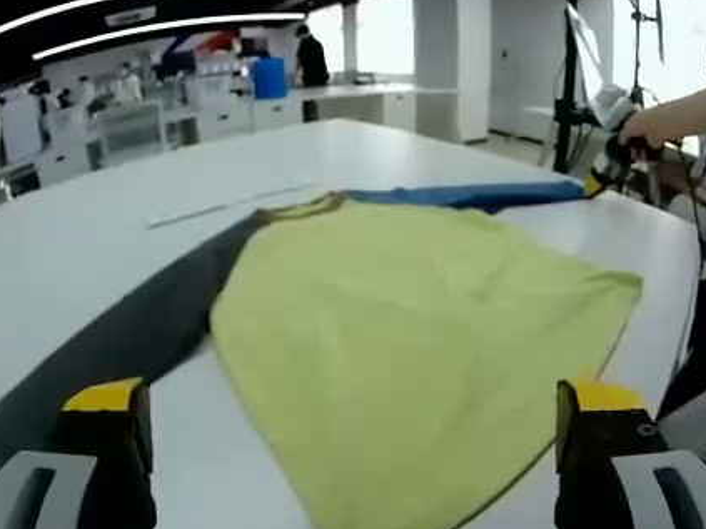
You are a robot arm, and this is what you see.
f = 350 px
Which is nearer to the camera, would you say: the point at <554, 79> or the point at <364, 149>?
the point at <364, 149>
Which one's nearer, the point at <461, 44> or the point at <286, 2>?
the point at <461, 44>
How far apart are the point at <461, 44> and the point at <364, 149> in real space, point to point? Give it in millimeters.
3775 millimetres
